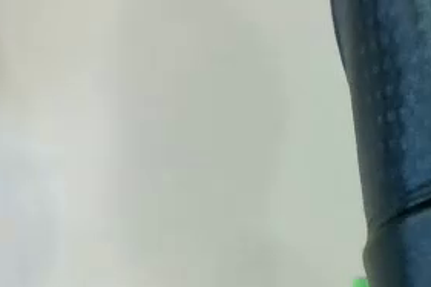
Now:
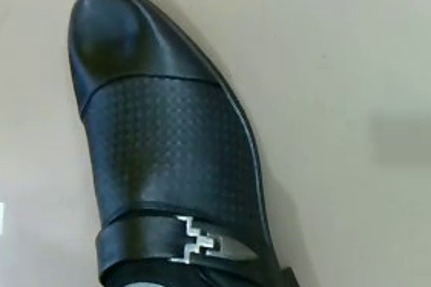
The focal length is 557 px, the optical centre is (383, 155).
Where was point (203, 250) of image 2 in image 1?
moved
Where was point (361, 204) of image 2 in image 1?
[315, 176]
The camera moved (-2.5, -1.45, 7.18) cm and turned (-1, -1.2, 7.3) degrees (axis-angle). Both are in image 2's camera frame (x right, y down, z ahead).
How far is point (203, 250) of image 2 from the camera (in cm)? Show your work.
In image 1: it moved, so can't triangulate
Depth: about 25.3 cm
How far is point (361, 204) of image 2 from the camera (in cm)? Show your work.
In image 1: (315, 176)
Lens distortion: small
Corrected for the turn = (315, 176) rotated by (1, 1.2, -7.3) degrees = (329, 174)
Disparity in x = 329 - 361 = -32 px
Pixels from centre = 329 - 383 = -54 px
Depth = (focal length * move right - pixels from centre * move ahead) / disparity = (557 * (-2.5) - (-54) * 7.18) / (-32) = (-1392.5 - (-387.72)) / (-32) = -1004.78 / (-32) = 31.4 cm
